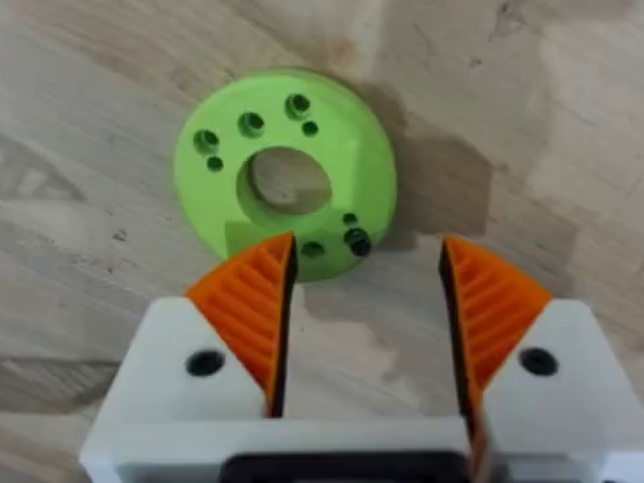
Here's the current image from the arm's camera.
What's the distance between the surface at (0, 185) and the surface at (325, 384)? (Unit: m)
0.181
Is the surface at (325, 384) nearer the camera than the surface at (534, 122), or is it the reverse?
surface at (534, 122)
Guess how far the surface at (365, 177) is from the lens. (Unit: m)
0.187
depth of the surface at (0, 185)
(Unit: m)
0.230
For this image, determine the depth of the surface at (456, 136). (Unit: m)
0.193
